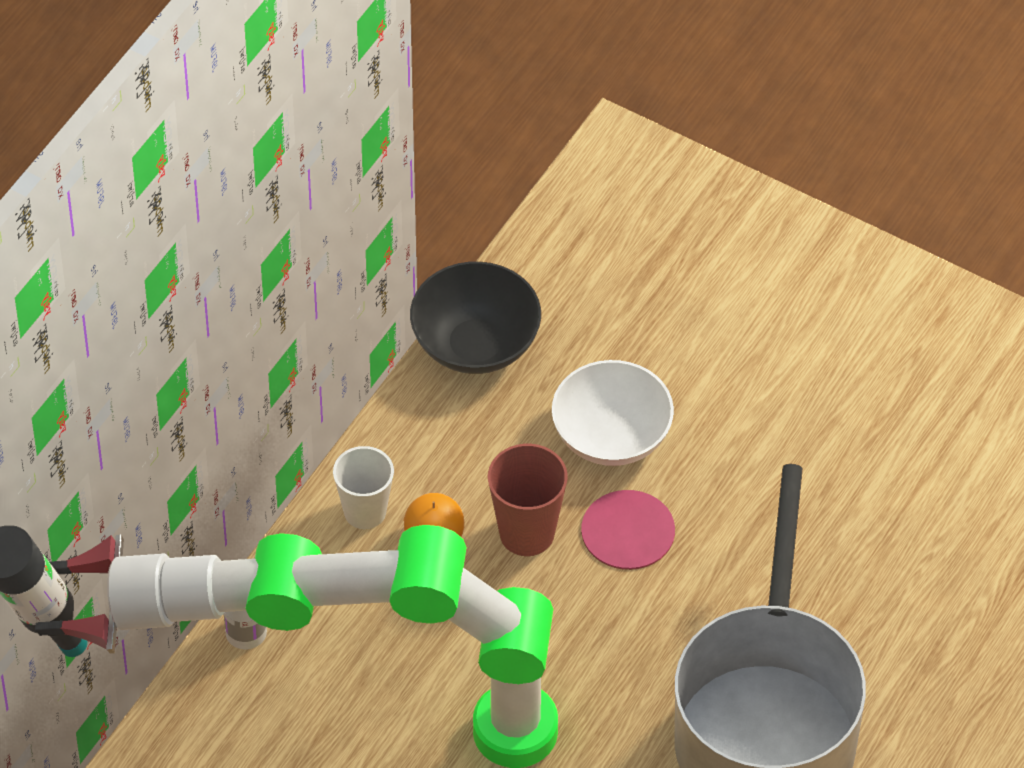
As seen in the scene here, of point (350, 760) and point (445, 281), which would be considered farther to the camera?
point (445, 281)

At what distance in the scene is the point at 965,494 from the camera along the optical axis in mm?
5196

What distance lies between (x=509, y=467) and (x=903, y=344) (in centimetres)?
50.7

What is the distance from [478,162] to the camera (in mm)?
6412

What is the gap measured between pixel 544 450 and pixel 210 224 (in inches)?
21.04

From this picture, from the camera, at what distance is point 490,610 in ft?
15.757

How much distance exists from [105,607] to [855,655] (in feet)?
3.545

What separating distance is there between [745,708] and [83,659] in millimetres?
965

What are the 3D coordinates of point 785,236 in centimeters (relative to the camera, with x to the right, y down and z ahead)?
(31.5, -17.0, 540.4)

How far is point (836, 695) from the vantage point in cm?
503.2

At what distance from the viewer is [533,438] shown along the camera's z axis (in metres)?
5.239

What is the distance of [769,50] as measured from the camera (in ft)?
21.417

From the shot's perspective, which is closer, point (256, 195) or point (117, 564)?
point (117, 564)

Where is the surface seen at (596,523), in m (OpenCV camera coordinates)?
(0.093, 0.153, 5.168)

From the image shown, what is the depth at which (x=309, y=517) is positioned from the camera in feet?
16.984

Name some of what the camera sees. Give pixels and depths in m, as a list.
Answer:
- cup (364, 485): 5.178 m

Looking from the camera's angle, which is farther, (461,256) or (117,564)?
(461,256)

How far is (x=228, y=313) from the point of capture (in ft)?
18.185
